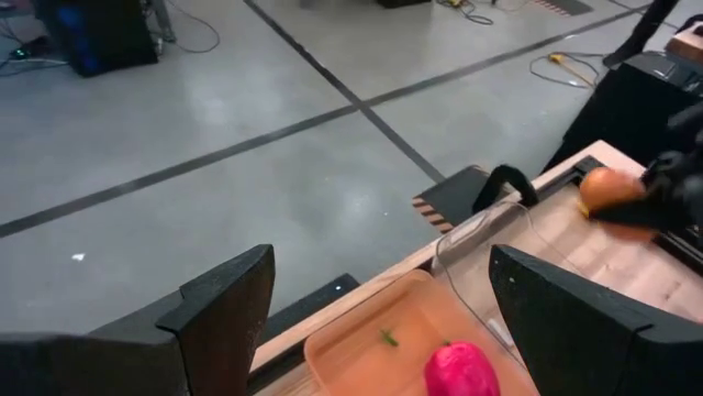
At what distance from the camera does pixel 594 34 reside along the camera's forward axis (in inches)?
128.33

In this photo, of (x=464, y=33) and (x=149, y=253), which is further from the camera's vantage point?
(x=464, y=33)

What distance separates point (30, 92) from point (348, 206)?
2.034 m

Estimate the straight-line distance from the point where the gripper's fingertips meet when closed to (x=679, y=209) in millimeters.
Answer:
379

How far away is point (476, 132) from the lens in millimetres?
2191

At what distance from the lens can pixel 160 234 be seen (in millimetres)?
1547

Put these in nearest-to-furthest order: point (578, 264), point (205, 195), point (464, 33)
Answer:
point (578, 264)
point (205, 195)
point (464, 33)

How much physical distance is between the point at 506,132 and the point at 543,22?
1853 millimetres

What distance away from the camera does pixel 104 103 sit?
207.6 centimetres

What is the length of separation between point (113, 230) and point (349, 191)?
1.075 metres

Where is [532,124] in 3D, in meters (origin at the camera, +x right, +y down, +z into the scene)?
(1.156, -0.492, 2.292)

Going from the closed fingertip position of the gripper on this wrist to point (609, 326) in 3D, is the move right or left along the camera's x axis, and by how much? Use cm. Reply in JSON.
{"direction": "right", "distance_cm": 3.6}

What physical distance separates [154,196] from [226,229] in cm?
41.3

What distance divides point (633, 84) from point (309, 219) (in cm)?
144.7

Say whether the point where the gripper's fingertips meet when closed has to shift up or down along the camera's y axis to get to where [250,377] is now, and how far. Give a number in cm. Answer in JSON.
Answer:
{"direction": "down", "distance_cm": 18.5}

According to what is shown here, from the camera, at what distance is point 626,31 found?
3384mm

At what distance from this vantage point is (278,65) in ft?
8.140

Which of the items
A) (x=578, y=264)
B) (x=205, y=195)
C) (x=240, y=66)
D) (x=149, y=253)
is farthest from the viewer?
(x=240, y=66)

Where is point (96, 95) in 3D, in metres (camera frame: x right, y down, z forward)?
(-1.552, -0.636, 2.120)

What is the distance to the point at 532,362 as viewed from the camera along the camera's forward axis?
86 millimetres

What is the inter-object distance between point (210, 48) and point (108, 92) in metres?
0.751

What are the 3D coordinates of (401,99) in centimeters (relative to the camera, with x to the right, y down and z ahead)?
(31.4, -66.7, 234.5)

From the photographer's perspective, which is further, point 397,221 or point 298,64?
point 298,64

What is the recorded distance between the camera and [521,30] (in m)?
3.174

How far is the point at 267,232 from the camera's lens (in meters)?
1.601

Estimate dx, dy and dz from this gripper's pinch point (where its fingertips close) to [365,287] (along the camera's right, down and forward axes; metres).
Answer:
(0.005, 0.095, 0.358)

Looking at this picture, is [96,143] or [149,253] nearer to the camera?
[149,253]
